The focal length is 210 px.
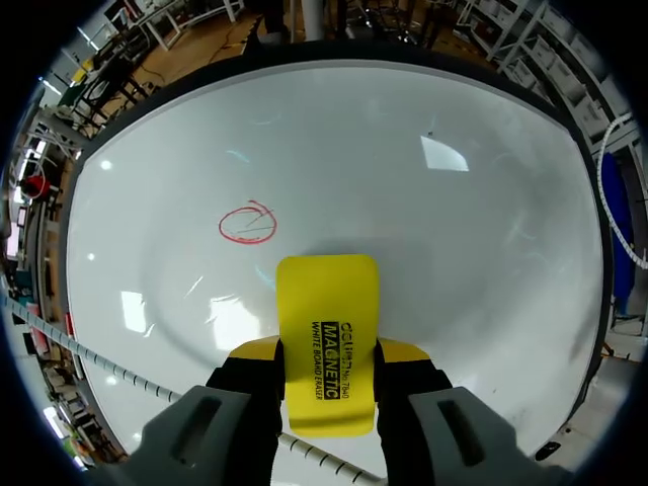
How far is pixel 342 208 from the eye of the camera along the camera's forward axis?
0.13 metres

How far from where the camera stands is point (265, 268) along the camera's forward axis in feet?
0.42

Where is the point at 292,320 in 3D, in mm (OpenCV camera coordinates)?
(-16, 32, 89)

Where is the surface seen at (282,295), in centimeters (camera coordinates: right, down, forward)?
(-2.0, 2.1, 9.0)

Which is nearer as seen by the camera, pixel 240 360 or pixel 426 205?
pixel 240 360

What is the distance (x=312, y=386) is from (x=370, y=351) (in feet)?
0.10

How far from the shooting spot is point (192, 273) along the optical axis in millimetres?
128

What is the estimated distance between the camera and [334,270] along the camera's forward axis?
0.09 meters

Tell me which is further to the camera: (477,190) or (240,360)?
(477,190)

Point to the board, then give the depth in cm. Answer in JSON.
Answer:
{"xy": [456, 254], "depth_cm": 12.5}

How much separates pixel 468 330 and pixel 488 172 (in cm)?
12.4

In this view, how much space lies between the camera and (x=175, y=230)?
0.13m

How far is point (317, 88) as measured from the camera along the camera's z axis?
0.460 feet

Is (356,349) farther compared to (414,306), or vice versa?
(414,306)

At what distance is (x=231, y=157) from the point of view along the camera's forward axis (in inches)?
5.34

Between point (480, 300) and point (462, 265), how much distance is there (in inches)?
1.22

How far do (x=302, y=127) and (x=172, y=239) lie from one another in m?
0.13

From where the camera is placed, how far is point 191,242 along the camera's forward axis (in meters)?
0.13
